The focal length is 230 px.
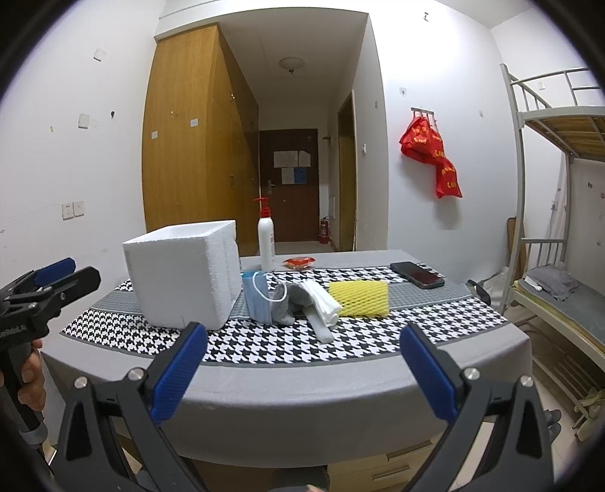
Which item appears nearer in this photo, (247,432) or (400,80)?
(247,432)

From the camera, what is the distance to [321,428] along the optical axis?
226 mm

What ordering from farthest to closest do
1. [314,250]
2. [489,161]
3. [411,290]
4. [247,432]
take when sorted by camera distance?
[314,250]
[489,161]
[411,290]
[247,432]

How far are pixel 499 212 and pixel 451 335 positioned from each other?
6.671 ft

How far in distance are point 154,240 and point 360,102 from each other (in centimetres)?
220.8

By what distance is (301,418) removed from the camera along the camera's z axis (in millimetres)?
223

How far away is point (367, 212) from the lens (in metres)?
1.95

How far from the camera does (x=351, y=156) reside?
9.056 feet

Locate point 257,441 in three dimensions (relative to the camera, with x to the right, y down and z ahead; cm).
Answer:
(-5.9, 23.5, 22.5)

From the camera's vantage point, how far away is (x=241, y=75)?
211.9 centimetres

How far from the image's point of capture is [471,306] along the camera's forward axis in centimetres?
38.2

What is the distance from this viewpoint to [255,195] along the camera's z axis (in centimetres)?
352.7

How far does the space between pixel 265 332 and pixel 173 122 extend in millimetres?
1768

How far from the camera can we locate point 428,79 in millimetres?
1196

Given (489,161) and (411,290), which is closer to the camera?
(411,290)

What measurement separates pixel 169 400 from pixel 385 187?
1686 mm

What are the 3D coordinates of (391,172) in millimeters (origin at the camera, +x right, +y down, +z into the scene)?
(598, -576, 1421)

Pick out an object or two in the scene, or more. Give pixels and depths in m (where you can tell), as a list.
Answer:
- red packet (299, 261): 0.639 m
- grey sock (289, 302)
- bunk bed (520, 183)
- white foam box (183, 278): 0.340 m
- black phone (418, 274): 0.540 m
- yellow foam net (359, 298)
